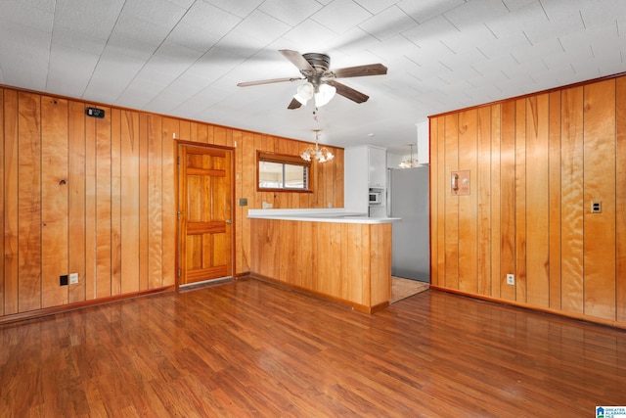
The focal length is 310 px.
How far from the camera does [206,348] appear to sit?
2.59m

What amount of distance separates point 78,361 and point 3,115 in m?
2.70

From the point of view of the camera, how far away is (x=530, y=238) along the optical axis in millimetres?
3506

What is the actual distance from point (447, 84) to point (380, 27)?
1.38 meters

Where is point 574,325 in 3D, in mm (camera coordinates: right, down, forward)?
(2603, 1158, 3053)

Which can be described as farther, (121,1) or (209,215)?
(209,215)

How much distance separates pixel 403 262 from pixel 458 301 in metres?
1.28

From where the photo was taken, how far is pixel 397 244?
504 cm

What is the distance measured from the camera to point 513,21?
2.08m

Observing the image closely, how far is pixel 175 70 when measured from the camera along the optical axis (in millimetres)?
2861

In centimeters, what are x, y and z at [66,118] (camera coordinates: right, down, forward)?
(-285, -104, 354)

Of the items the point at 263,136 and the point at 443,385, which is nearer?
the point at 443,385

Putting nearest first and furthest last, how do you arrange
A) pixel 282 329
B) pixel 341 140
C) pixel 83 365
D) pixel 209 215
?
pixel 83 365, pixel 282 329, pixel 209 215, pixel 341 140

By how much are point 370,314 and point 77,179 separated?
3718mm

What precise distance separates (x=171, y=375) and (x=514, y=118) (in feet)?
14.1

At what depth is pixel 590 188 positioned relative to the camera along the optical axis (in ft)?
10.3

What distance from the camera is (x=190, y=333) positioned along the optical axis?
114 inches

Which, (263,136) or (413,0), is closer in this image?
(413,0)

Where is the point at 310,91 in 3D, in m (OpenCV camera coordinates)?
(-0.02, -0.93, 2.43)

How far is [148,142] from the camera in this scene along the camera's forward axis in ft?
13.5

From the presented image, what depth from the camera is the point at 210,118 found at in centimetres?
443

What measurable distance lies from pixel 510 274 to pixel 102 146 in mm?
5174

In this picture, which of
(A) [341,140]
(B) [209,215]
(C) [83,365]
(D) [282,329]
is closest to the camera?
(C) [83,365]
